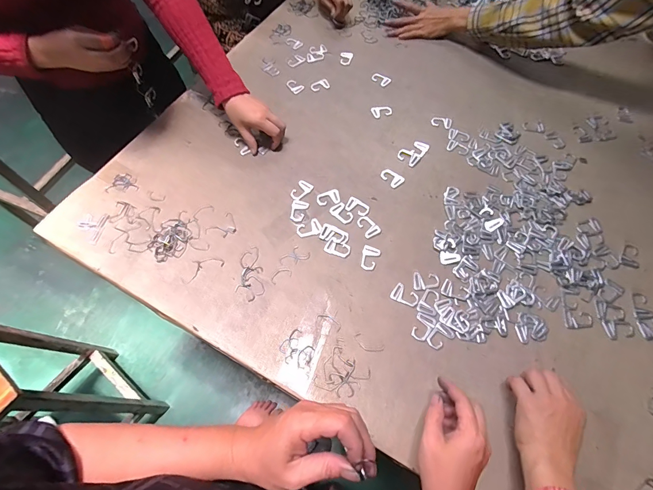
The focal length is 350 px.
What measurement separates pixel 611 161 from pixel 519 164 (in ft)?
0.613

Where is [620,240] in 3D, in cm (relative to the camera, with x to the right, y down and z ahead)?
(50.9, -0.8, 60.1)

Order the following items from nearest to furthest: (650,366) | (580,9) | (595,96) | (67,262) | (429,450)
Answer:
1. (429,450)
2. (650,366)
3. (580,9)
4. (595,96)
5. (67,262)

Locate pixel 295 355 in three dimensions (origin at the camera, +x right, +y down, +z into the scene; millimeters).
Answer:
(-46, 162, 511)

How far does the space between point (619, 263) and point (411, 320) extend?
368 millimetres

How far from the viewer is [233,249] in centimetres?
59.1

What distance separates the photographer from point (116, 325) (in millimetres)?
1372

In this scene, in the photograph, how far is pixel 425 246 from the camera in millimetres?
594

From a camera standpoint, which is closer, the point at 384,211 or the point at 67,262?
the point at 384,211

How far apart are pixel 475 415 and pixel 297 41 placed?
0.897m

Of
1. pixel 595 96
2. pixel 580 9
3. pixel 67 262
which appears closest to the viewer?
pixel 580 9

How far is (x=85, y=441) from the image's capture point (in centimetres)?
31.5

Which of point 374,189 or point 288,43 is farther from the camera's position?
point 288,43

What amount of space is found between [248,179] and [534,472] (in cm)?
60.3

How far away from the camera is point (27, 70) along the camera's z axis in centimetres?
63.1

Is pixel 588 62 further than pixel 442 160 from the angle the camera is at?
Yes

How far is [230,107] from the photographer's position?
65.0 cm

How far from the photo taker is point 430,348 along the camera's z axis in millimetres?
514

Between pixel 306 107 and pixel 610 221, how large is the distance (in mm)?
629

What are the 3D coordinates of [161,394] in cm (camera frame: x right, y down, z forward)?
(-59.1, 53.6, 124.2)

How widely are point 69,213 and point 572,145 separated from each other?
3.192ft

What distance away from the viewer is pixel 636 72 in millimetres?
816

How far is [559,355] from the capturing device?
0.505 metres
